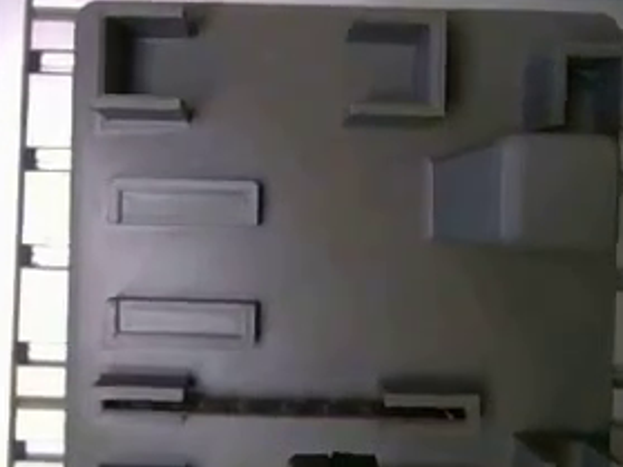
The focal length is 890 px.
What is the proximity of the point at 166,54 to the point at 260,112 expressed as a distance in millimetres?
44

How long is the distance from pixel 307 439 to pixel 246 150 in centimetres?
11.6

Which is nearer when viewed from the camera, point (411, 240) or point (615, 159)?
point (615, 159)

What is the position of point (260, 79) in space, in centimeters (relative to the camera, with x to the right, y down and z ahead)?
(-2.1, -6.1, 34.7)

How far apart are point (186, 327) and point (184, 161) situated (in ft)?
0.212

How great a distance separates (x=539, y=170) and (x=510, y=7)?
0.165 meters

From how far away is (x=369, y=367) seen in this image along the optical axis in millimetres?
351

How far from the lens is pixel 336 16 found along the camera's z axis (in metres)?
0.348

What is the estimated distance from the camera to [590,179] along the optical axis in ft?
0.706

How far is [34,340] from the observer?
354mm

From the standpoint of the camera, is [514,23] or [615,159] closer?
[615,159]

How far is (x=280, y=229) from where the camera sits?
1.141 feet

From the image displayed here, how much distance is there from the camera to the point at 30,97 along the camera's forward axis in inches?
13.85

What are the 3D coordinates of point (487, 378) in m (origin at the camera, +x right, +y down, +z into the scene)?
(0.069, 0.057, 0.354)

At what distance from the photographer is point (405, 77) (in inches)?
13.72

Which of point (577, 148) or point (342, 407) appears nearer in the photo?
point (577, 148)

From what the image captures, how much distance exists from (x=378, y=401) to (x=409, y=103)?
0.387ft

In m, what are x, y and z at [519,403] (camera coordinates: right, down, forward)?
(0.082, 0.067, 0.355)

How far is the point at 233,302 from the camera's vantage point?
1.120 ft

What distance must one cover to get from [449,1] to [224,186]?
119 millimetres

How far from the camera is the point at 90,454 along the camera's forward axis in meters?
0.345
